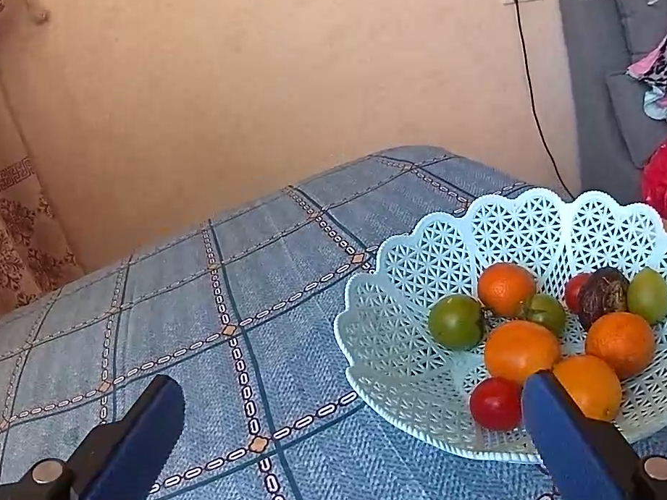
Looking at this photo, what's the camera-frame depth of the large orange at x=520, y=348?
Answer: 0.216 m
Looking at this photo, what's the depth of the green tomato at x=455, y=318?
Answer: 0.254 m
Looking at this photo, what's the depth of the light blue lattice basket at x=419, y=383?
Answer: 0.243 m
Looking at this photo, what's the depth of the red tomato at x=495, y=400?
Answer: 0.203 m
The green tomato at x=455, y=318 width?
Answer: 0.033 m
